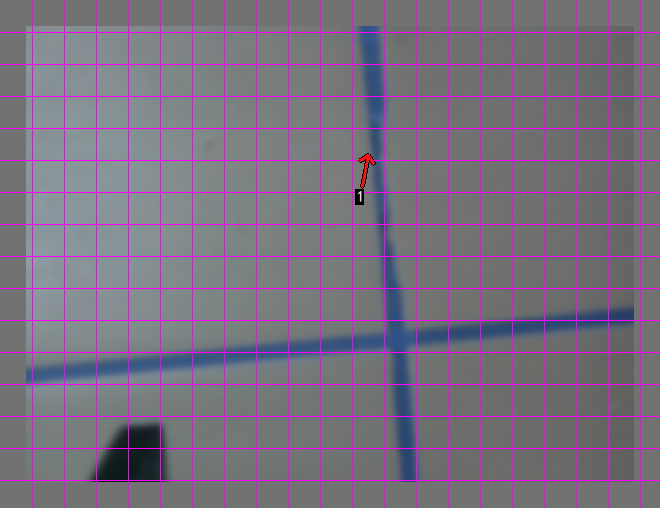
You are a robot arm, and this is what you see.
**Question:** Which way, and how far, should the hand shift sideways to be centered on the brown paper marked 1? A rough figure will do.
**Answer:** Left 4 mm

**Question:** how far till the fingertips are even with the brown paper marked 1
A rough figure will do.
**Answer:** 311 mm

